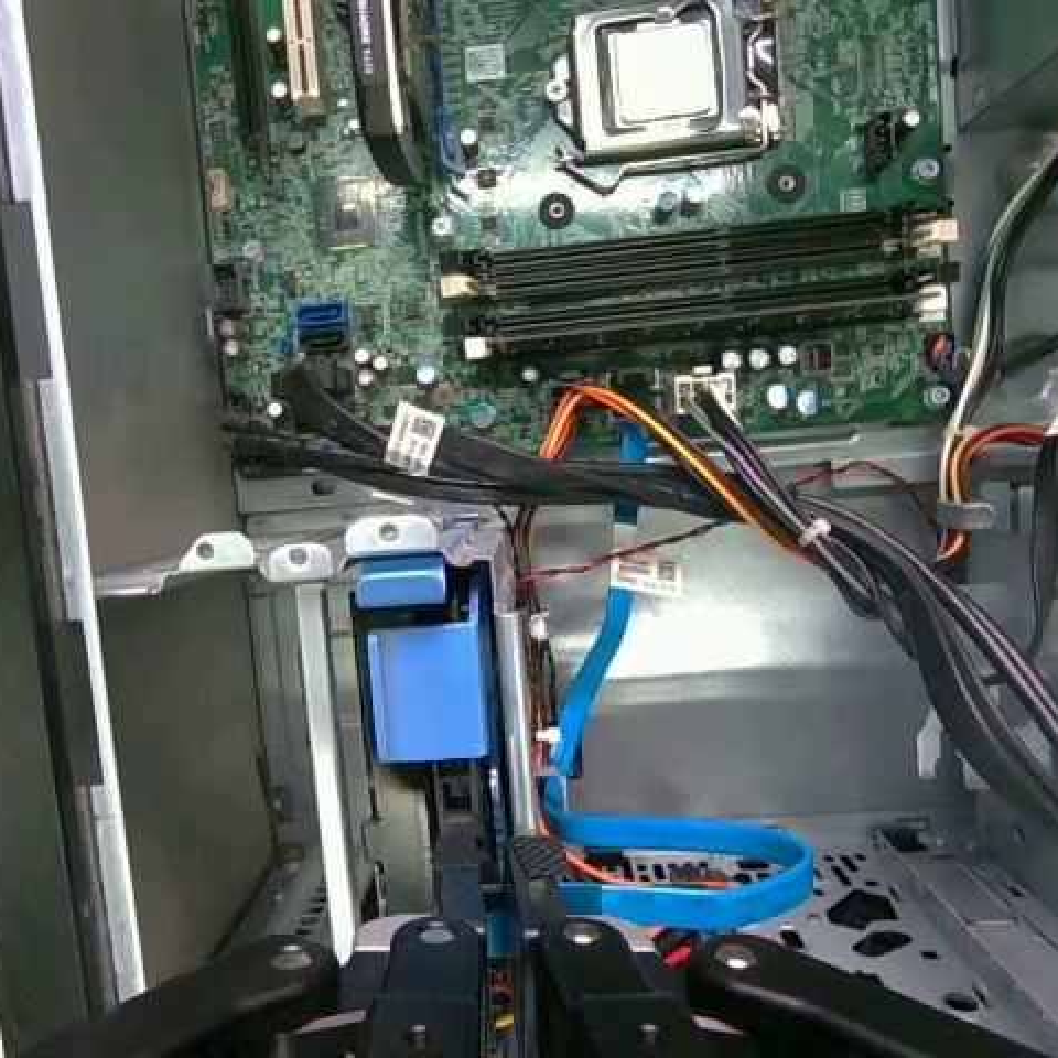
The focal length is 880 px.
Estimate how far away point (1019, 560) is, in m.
0.256
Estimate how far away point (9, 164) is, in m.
0.158
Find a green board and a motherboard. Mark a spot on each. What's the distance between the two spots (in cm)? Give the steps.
Green board: at (856, 56), depth ≈ 28.3 cm
Motherboard: at (479, 208), depth ≈ 29.9 cm
Difference in the image plane ≈ 13.1 cm
Depth difference = 29.9 - 28.3 = 1.6 cm
Total distance = √(difference in the image plane² + depth difference²) = √(13.1² + 1.6²) = 13.2 cm
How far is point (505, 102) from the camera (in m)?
0.296
